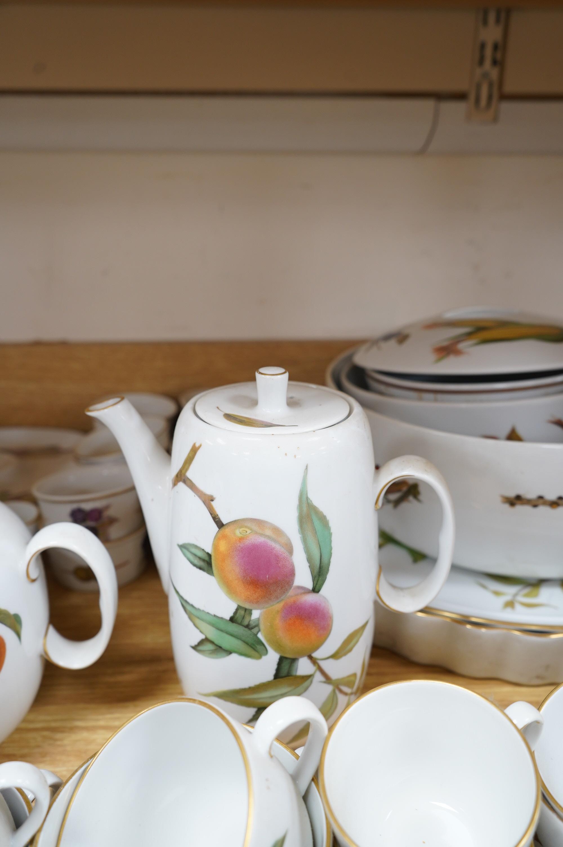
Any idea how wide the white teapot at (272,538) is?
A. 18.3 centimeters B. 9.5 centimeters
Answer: A
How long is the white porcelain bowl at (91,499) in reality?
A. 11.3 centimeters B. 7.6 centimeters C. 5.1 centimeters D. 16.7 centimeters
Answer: B
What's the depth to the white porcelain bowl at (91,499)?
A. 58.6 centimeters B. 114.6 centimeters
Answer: A
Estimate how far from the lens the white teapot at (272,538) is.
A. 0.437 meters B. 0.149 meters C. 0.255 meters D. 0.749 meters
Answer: A
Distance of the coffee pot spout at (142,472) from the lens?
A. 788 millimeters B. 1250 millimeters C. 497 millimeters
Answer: C
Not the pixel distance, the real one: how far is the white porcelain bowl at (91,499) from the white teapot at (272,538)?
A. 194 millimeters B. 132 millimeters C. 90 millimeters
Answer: A
